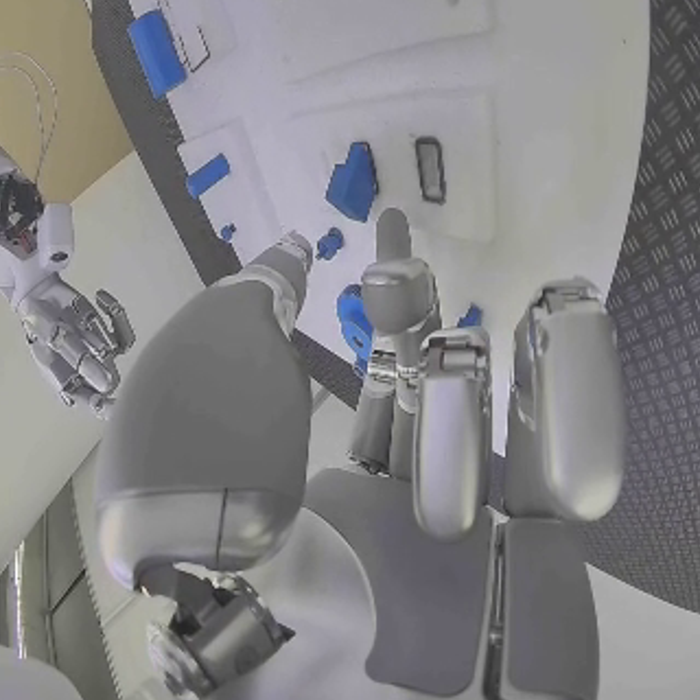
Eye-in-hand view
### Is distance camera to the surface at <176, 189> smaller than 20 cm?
No.

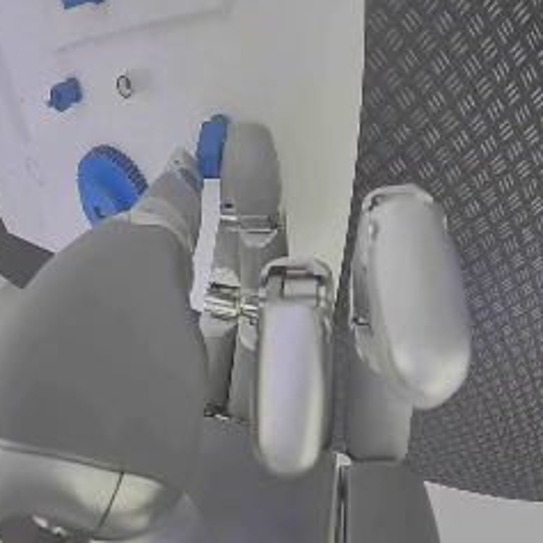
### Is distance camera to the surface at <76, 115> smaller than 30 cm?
Yes.

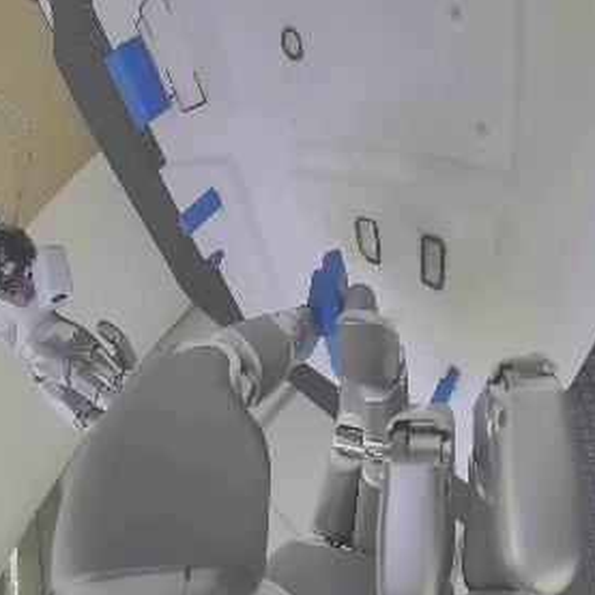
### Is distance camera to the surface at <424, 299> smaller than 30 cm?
Yes.

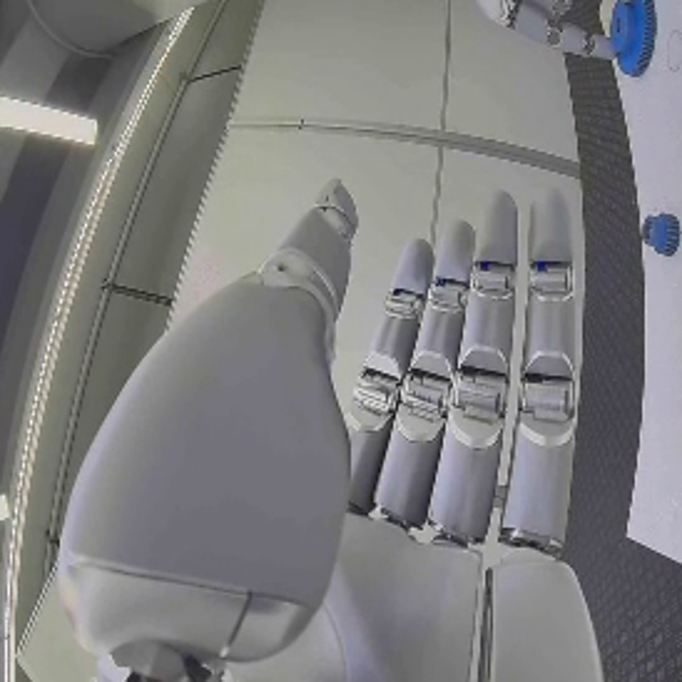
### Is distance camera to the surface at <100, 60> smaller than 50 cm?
No.

